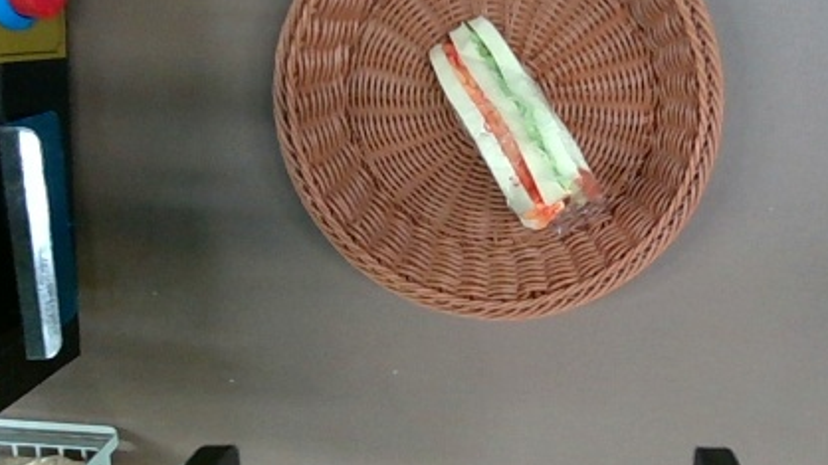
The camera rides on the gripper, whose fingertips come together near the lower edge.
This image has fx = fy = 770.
With respect to the fingers, the basket @ (349, 185) is located on the left.
For a straight-on approach to the sandwich @ (516, 121), shift the end effector 0 inches right and 2 inches up.
The approach-axis offset between the TCP and the basket @ (349, 185) is 15 inches.
In camera coordinates, the sandwich @ (516, 121) has a depth of 18 inches.
